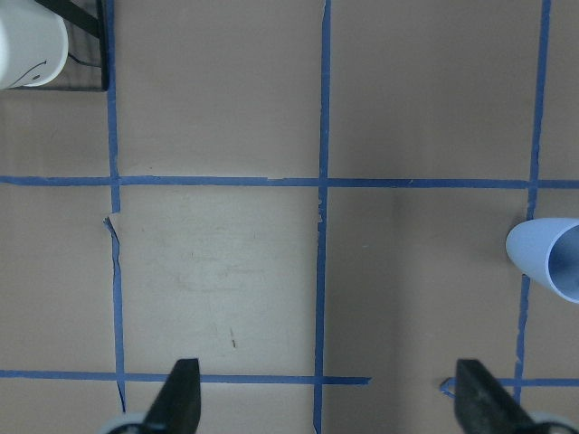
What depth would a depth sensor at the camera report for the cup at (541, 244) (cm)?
39.8 centimeters
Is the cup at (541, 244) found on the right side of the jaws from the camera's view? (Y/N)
Y
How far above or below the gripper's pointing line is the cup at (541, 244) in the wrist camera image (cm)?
Up: 0.6 centimeters
